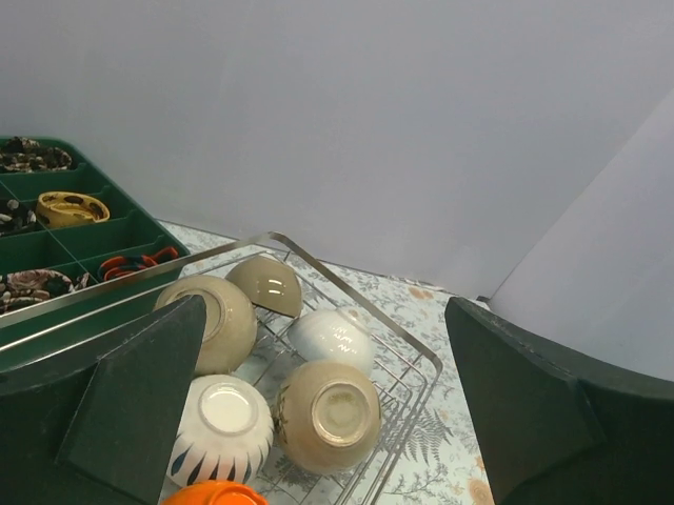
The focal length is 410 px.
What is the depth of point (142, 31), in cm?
56.0
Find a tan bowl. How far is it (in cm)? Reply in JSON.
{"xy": [268, 281], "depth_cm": 50.5}
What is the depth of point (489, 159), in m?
0.84
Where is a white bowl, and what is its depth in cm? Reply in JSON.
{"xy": [326, 334], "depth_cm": 48.0}
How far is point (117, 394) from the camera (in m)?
0.09
